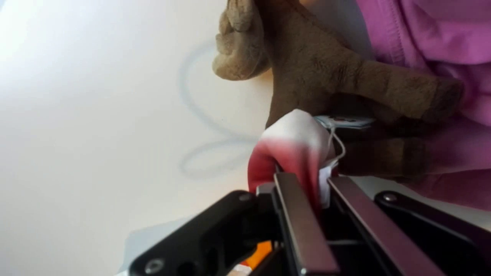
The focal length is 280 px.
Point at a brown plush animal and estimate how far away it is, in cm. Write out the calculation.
Location: (273, 35)
Endpoints: (217, 35), (414, 134)
Size in pixels = sqrt((414 - 217)^2 + (134 - 35)^2) = 220 px
Actual size: about 16.9 cm
Distance from the camera = focal length * actual size / size in pixels = 280 * 16.9 / 220 = 21.5 cm
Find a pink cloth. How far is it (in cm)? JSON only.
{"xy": [430, 33], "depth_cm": 18.4}
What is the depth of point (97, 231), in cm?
38.9
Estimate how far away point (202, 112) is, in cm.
28.2
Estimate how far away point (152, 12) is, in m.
0.27
